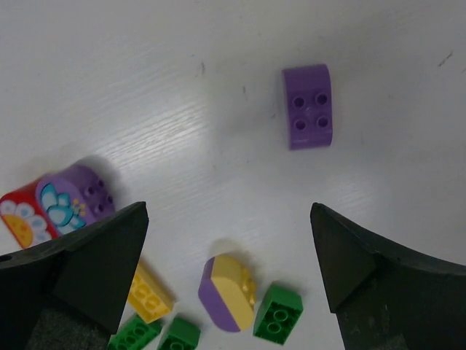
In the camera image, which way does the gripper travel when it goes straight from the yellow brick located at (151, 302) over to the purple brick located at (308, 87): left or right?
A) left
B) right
B
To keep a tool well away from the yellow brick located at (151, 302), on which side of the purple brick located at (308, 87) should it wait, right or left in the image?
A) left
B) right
B
